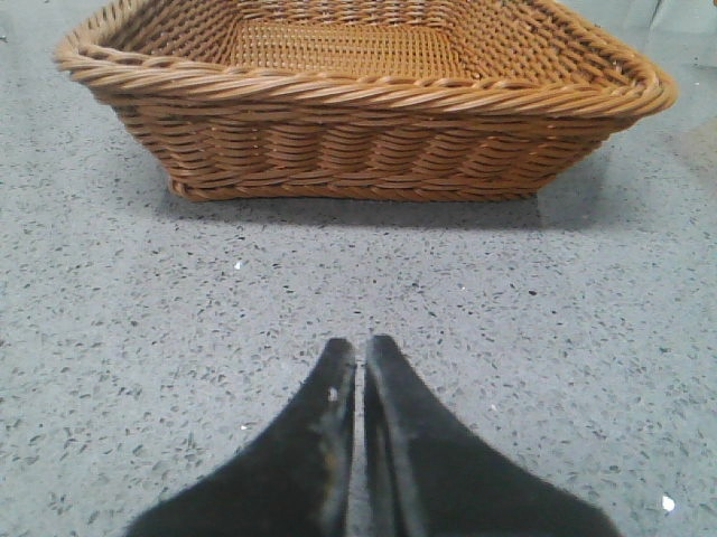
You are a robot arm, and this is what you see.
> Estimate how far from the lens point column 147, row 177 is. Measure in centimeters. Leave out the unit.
26.3
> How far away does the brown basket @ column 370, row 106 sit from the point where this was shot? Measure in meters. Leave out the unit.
0.195
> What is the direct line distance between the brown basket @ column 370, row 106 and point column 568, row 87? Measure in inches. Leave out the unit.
2.9
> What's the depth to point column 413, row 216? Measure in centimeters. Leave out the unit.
25.1
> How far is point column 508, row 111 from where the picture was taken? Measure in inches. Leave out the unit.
7.8
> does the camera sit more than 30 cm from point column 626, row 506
No
